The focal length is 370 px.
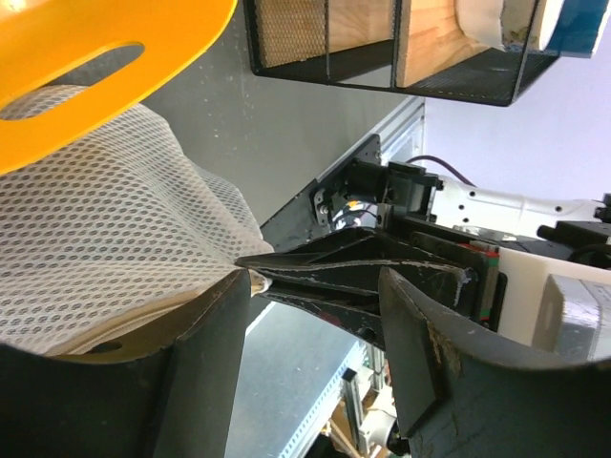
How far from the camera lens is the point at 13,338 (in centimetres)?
14.2

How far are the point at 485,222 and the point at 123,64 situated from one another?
17.22 inches

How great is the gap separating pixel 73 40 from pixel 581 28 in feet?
1.474

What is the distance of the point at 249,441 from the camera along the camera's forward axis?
0.591 m

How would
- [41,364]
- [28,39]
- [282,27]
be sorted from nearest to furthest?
[41,364], [28,39], [282,27]

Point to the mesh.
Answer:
(95,219)

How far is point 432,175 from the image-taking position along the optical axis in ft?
1.672

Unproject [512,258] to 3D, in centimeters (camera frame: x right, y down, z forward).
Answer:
(8.6, 1.2, 15.8)

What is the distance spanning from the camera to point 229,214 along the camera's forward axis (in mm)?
237

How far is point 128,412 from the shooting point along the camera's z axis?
0.190 ft

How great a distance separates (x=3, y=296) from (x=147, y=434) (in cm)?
12.8

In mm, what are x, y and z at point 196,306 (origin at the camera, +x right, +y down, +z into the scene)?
(-31, 21, 101)

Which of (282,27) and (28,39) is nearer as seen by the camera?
(28,39)

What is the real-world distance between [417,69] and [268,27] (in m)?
0.157

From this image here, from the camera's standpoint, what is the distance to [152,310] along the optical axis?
0.163m

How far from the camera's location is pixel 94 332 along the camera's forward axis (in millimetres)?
152

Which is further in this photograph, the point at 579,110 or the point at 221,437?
the point at 579,110

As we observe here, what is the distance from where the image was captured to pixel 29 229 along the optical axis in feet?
0.554
